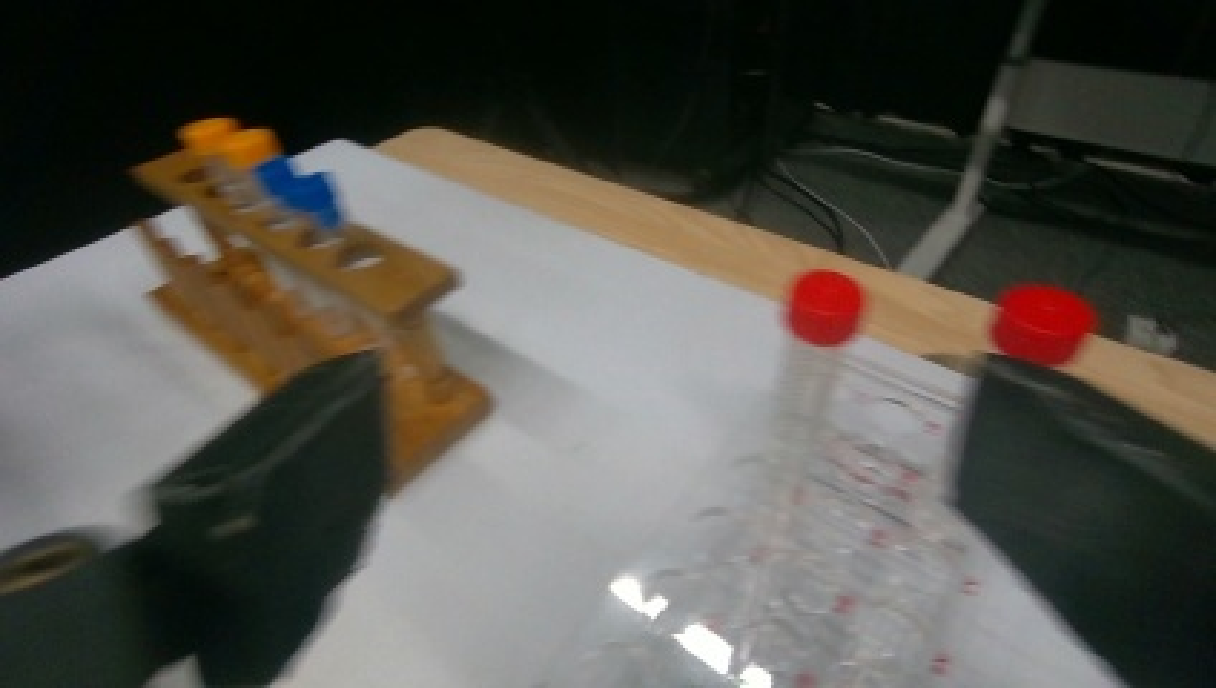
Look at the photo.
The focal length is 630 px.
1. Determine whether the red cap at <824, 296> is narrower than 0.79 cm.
No.
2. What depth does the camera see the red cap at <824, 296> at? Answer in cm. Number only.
16.4
